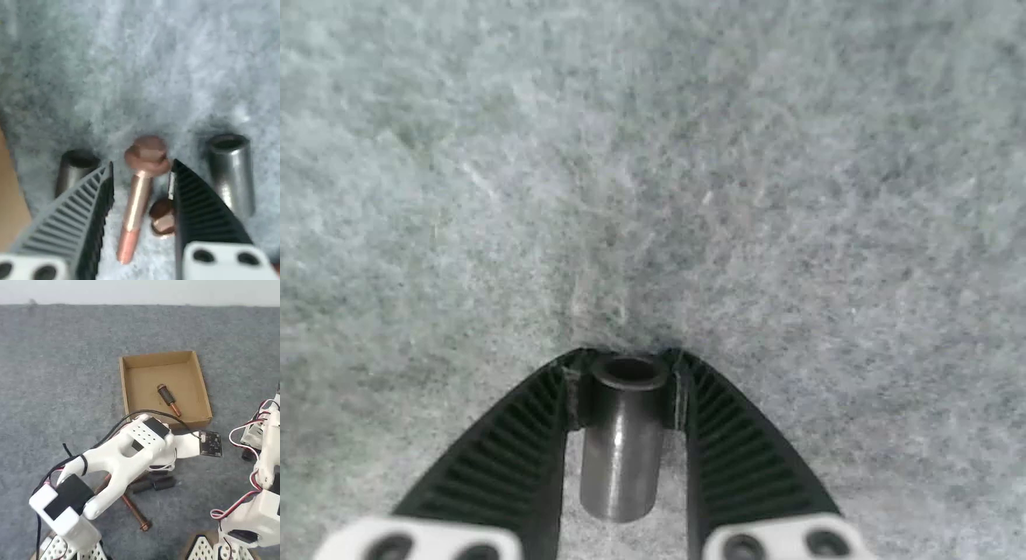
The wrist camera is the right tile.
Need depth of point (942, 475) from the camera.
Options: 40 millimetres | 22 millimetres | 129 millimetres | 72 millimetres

129 millimetres

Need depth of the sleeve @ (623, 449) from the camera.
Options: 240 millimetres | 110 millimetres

110 millimetres

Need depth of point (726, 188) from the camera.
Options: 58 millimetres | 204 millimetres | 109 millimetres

109 millimetres

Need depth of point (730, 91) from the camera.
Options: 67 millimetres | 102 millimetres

102 millimetres

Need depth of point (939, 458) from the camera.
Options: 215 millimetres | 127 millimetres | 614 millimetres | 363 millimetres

127 millimetres

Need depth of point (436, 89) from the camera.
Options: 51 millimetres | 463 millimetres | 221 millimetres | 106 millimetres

106 millimetres

